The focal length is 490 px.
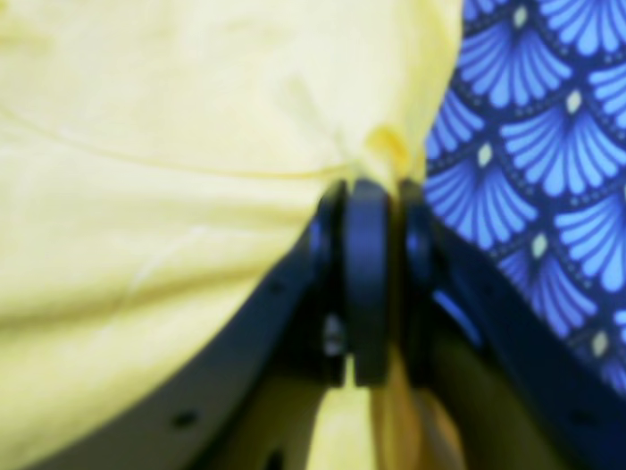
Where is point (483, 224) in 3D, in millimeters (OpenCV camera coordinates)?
(45, -3, 125)

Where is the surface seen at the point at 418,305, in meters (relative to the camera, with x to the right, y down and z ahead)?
(0.020, 0.013, 0.092)

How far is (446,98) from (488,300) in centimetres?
7.4

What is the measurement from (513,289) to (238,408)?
48mm

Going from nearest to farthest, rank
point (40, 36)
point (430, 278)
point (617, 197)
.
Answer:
point (430, 278)
point (617, 197)
point (40, 36)

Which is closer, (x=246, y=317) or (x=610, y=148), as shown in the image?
(x=246, y=317)

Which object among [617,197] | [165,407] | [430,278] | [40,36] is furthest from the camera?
[40,36]

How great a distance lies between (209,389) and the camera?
0.067m

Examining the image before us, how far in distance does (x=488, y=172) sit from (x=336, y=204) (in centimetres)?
4.9

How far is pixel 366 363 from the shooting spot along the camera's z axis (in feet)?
0.319

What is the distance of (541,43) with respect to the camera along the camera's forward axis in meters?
0.130

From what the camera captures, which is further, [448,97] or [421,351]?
[448,97]

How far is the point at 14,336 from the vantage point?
158 millimetres

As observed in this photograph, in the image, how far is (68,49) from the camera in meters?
0.174

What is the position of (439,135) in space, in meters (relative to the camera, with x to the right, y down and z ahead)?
(0.035, -0.027, 0.131)

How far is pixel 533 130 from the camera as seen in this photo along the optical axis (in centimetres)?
12.5

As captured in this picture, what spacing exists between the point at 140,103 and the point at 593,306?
14.2cm

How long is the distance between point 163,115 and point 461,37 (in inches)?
3.55

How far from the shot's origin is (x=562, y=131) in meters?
0.123

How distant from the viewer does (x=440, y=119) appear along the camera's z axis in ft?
0.431

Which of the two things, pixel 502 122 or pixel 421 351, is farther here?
pixel 502 122

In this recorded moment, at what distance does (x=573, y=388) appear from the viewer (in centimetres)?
5.9
